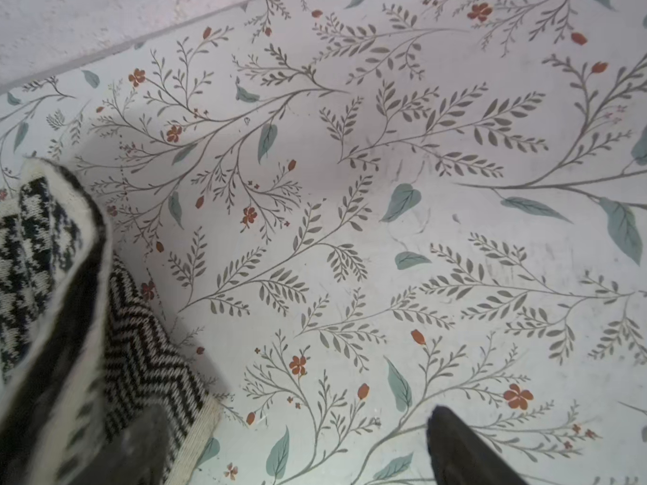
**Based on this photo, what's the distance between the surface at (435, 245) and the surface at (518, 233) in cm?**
5.1 cm

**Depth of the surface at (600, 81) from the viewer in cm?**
22.4 cm

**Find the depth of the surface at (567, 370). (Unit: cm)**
20.2 cm

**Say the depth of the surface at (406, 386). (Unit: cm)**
21.5 cm

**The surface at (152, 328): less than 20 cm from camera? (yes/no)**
No

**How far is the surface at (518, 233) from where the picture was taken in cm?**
21.8 cm

